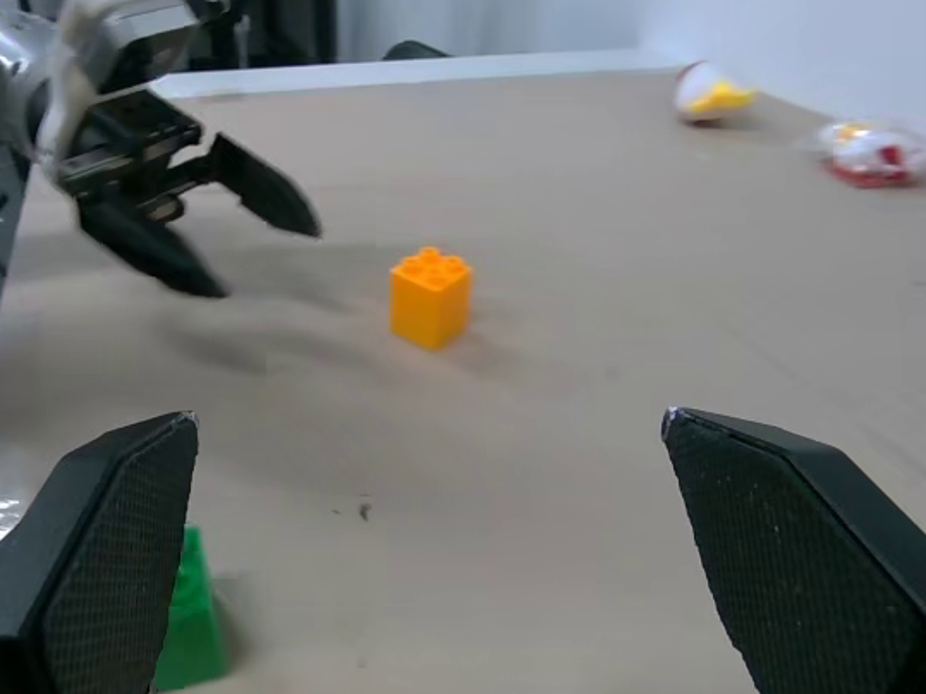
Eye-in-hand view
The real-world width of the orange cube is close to 4cm.
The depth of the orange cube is 33cm.
